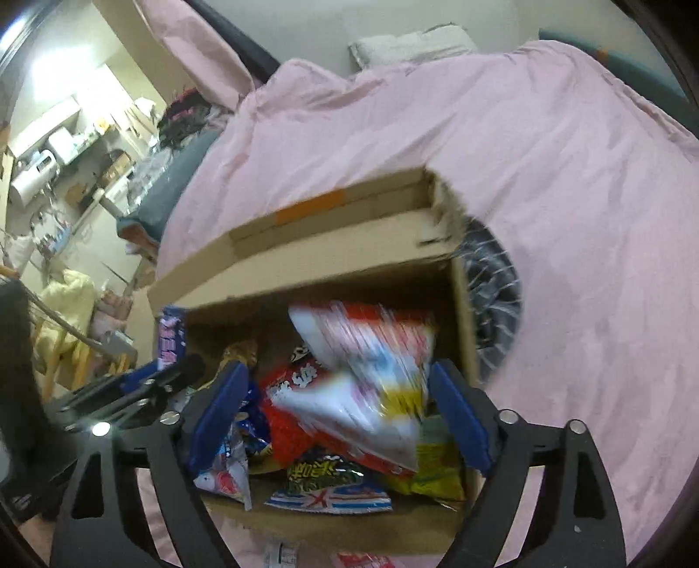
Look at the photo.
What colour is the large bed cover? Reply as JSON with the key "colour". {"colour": "pink"}
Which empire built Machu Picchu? The Inca Empire.
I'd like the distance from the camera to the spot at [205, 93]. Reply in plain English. Approximately 660 mm.
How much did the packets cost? The photo can't show that.
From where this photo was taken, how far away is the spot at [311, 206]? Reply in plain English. 327 mm or so.
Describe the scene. An open cardboard box holding colourful snack-style packets sits on a surface covered with pink fabric. A gripper with dark jaws and blue pads reaches in around a blurry red and white packet. A cluttered room with shelves is visible in the background on the left.
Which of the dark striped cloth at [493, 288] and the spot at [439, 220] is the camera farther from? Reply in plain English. Farther: the dark striped cloth at [493, 288]
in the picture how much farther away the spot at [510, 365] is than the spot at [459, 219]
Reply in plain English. The gap is 73 mm.
